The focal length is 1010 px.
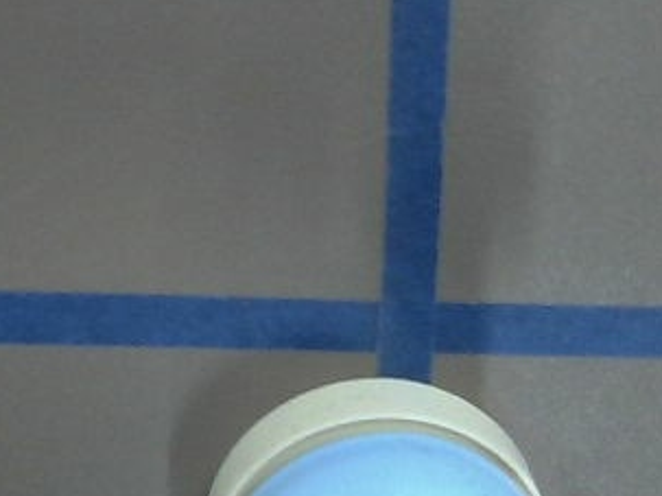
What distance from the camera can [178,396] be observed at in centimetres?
20.3

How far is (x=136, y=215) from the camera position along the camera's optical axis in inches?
7.55

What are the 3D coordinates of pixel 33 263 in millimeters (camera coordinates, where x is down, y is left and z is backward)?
(3, 57, -194)

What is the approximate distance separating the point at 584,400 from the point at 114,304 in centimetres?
9.5

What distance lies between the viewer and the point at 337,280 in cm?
19.8

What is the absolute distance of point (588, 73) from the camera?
0.188 metres

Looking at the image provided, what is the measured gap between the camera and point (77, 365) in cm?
20.0

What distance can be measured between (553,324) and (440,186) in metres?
0.036

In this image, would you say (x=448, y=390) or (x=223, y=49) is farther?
(x=448, y=390)

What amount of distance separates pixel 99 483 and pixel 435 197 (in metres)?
0.089

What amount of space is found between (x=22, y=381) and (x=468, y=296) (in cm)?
8.9

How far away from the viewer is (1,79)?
18.2 cm

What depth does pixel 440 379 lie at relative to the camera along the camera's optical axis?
0.204 meters

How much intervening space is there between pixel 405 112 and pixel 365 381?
2.04 inches

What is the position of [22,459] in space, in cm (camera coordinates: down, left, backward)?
(4.2, 6.2, -20.5)

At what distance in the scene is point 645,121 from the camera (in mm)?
192

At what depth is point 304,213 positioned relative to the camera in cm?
19.3

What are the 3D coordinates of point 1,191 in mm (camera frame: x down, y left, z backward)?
(-11, 62, -189)

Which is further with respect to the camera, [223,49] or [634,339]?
[634,339]

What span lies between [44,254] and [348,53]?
0.069 meters
